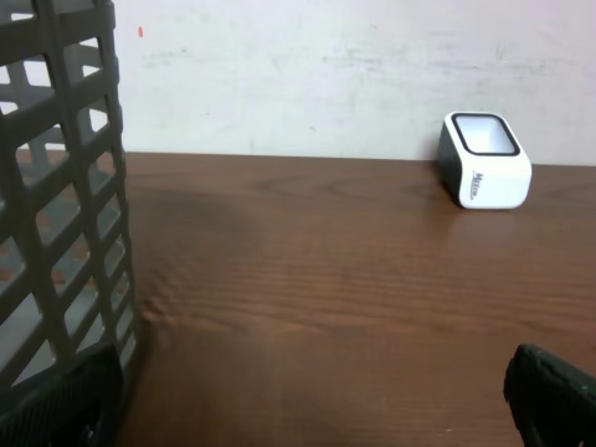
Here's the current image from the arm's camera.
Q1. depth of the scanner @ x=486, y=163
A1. The scanner @ x=486, y=163 sits about 45.0 cm away.

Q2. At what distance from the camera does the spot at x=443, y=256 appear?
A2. Close to 39.8 cm.

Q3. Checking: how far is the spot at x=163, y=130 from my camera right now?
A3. The spot at x=163, y=130 sits about 57.6 cm away.

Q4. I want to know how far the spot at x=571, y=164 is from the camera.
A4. About 59.4 cm from the camera.

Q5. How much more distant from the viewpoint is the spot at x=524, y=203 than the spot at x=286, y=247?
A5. by 9.0 cm

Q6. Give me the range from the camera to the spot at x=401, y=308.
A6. About 33.6 cm from the camera.

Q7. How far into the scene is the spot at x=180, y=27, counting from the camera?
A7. About 50.9 cm.

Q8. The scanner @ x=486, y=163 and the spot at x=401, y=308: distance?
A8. Estimated: 22.1 cm.

